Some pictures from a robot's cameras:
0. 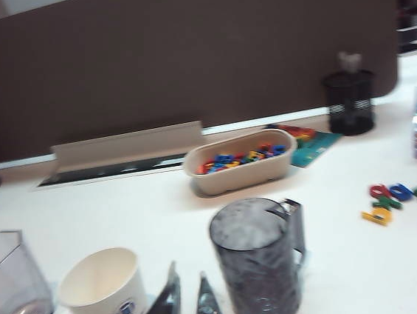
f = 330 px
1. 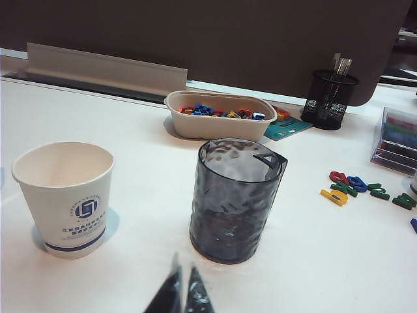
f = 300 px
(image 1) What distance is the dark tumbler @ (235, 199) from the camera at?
around 24.0 cm
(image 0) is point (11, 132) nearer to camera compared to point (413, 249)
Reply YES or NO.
NO
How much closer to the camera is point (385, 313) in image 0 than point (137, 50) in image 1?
36.9 cm
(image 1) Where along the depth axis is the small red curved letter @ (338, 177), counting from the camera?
around 43.9 cm
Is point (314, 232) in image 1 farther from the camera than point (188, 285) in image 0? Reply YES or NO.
NO
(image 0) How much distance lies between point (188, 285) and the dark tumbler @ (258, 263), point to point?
around 13.8 cm
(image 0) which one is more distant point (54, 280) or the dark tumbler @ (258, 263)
point (54, 280)
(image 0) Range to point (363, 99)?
around 59.7 cm
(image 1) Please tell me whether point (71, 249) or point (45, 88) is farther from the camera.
point (45, 88)
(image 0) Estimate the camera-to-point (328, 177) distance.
around 51.2 cm
